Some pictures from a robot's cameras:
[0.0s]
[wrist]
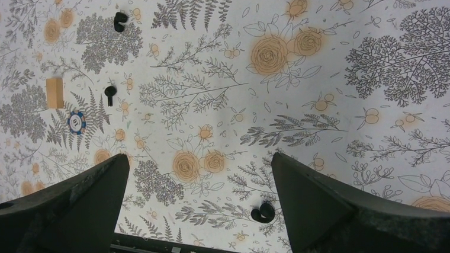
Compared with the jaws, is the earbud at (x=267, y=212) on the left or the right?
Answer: right
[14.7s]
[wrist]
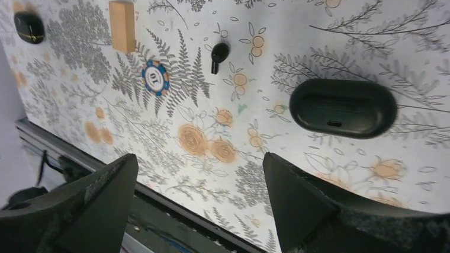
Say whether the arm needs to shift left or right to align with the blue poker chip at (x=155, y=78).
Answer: left
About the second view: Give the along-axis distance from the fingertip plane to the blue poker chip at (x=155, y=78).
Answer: around 142mm
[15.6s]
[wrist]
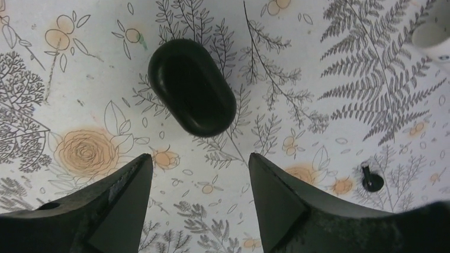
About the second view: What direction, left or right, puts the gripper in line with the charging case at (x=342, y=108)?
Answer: right
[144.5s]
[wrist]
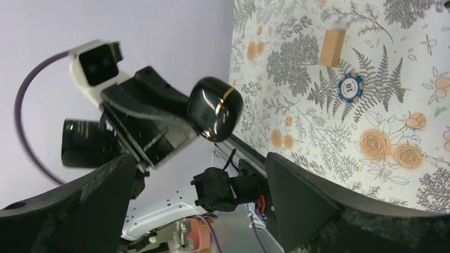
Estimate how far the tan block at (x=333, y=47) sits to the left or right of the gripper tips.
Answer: 186mm right
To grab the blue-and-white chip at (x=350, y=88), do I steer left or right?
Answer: right
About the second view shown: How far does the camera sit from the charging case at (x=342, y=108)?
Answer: around 166mm
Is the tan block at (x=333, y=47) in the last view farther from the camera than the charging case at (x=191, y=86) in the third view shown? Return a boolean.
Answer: true
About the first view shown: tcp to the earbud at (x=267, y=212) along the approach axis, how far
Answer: around 31mm
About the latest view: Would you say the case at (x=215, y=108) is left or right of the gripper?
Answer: right
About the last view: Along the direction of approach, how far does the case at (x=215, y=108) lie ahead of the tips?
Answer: around 53mm
